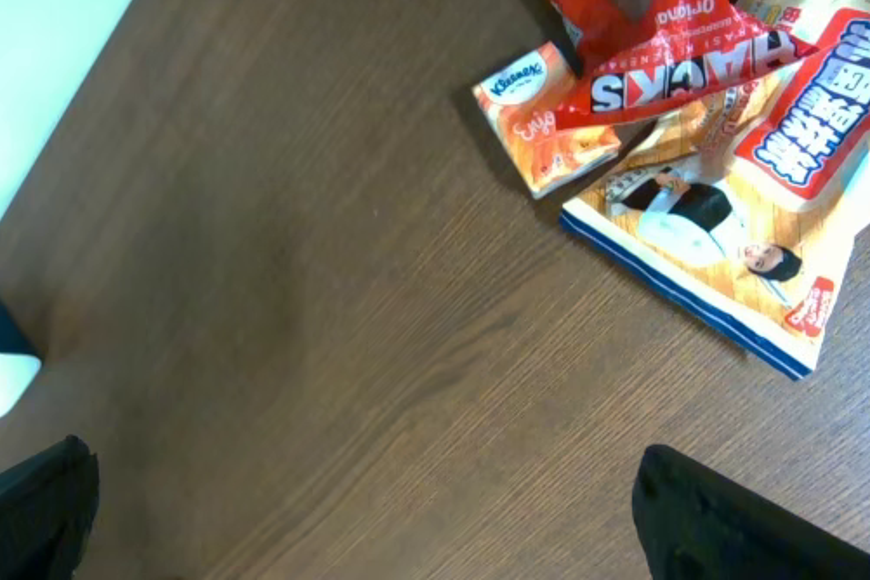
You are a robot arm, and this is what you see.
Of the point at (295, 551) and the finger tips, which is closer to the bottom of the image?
The point at (295, 551) is nearer the bottom of the image than the finger tips.
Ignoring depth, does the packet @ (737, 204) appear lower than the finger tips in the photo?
No.
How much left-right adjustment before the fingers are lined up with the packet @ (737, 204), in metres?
Roughly 0.175 metres to the right for the packet @ (737, 204).
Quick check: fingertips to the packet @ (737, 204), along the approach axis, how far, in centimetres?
18.2 centimetres in the pointing direction.
